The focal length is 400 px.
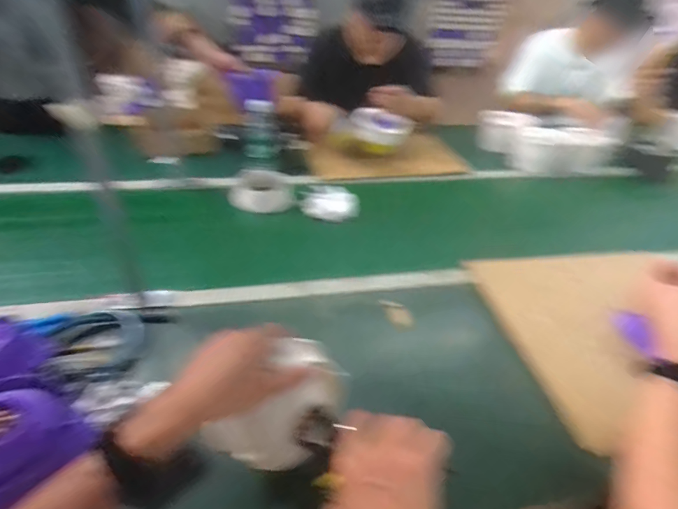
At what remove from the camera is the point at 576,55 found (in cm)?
151.3

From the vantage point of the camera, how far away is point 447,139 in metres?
1.700

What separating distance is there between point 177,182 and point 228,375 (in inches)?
33.93

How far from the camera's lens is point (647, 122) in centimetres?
150.9

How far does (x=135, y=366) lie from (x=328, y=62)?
127.0cm

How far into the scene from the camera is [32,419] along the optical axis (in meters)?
0.437

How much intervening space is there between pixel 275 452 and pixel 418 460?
16.2cm

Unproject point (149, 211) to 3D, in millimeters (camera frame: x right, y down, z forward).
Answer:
(-470, -107, 1001)

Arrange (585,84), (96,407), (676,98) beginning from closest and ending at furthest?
(96,407) → (585,84) → (676,98)

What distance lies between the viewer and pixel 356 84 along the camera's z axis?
1.439m

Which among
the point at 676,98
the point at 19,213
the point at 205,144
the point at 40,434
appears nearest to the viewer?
the point at 40,434

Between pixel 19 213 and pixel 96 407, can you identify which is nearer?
pixel 96 407

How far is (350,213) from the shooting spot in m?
0.967

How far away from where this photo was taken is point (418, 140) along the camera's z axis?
1256 millimetres

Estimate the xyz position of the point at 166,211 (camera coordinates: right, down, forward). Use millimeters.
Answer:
(-434, -108, 1011)

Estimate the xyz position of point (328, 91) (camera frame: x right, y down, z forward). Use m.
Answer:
(-0.040, -0.597, 1.481)

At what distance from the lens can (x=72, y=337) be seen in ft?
2.056

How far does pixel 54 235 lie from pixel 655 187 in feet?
5.457

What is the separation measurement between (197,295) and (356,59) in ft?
3.457

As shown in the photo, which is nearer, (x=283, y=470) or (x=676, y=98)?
(x=283, y=470)

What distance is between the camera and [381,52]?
140.1 centimetres

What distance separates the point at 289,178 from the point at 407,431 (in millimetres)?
865
